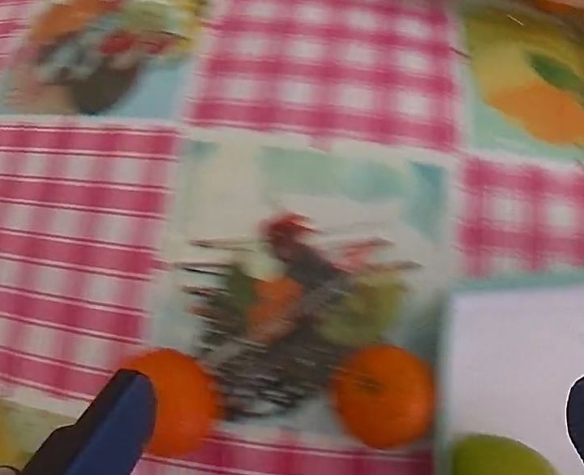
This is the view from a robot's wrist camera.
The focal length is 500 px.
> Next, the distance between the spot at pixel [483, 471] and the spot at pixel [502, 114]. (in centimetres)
My estimate is 15.6 cm.
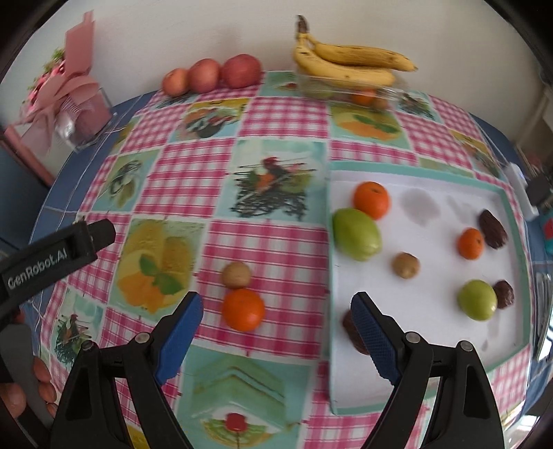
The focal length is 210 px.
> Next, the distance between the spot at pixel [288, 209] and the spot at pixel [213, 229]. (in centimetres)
My estimate is 8.0 cm.
